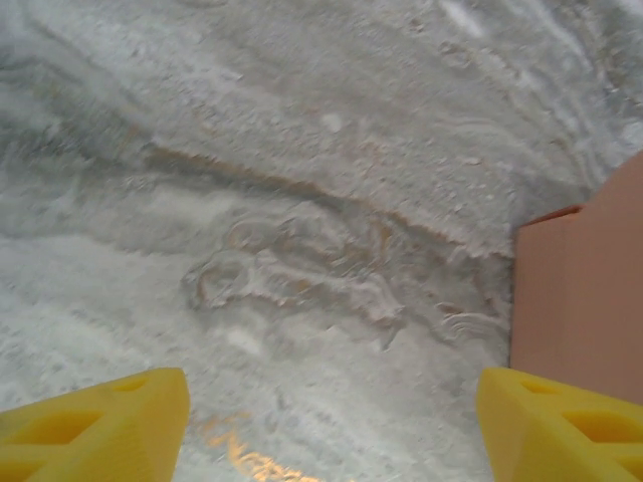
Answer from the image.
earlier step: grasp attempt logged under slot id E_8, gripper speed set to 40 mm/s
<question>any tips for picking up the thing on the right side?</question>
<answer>move the gripper to the right first so the whole thing is in view, then grip it gently in case it's thin cardboard that could crush.</answer>
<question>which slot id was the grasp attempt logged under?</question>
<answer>it was logged under slot id E_8.</answer>
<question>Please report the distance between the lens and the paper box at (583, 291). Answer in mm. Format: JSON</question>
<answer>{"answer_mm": 171}</answer>
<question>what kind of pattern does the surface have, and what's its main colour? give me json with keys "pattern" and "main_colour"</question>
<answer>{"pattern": "marbled veins and swirls", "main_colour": "grey"}</answer>
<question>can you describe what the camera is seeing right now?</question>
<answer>the camera is looking at a grey, stone-like surface with swirly veins running across it. a plain brownish-pink object that looks like a cardboard box is partly in view at the right edge. two yellow gripper fingers poke in from the bottom corners.</answer>
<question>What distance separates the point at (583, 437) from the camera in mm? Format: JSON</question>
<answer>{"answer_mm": 60}</answer>
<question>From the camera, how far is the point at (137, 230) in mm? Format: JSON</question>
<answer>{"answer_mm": 170}</answer>
